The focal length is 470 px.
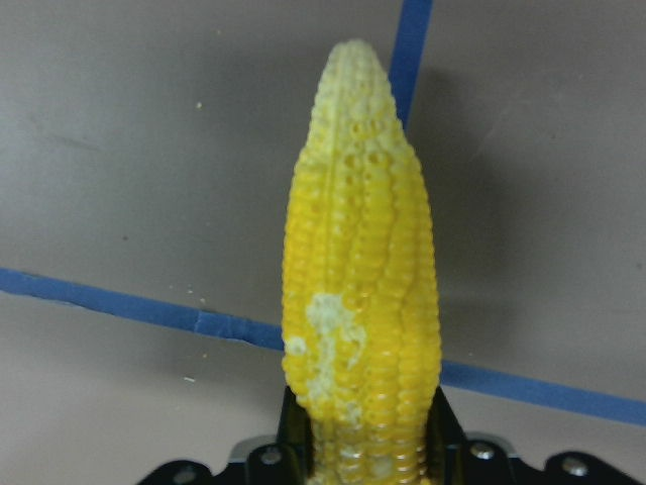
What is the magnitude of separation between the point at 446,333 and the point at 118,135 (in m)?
0.145

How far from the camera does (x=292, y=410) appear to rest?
0.137 metres

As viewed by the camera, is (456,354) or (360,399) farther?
(456,354)

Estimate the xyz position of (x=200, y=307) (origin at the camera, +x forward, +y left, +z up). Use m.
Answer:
(0.185, 0.049, -0.025)

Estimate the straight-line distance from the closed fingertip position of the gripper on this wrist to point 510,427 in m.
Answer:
0.067

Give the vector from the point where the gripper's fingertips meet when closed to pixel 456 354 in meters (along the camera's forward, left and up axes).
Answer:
(0.022, -0.038, 0.015)

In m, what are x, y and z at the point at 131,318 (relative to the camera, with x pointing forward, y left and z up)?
(0.187, 0.078, -0.030)

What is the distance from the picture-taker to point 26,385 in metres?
0.195

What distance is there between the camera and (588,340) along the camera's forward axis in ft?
0.581

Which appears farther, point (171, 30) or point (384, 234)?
point (171, 30)

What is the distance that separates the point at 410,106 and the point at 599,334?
0.365 feet

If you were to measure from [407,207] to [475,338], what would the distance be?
0.083 meters

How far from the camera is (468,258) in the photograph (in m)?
0.174

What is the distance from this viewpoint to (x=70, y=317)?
189 millimetres

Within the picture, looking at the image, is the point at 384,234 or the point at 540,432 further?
the point at 540,432

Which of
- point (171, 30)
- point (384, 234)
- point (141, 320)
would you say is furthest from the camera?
point (141, 320)

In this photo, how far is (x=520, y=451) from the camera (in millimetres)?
187

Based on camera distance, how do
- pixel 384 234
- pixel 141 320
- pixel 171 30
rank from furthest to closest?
pixel 141 320 > pixel 171 30 > pixel 384 234

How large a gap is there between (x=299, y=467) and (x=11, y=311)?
0.481ft

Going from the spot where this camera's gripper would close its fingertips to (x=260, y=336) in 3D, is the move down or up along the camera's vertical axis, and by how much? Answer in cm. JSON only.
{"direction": "up", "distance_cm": 2.1}

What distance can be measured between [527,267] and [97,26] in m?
0.179

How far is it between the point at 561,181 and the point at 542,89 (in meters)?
0.033

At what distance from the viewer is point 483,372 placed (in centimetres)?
18.2

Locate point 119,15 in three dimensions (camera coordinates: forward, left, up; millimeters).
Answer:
(166, 73, 81)

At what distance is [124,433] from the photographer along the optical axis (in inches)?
7.73

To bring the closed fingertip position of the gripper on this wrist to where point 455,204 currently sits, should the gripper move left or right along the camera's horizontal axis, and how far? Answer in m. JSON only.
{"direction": "right", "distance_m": 0.035}

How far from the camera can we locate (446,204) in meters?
0.171
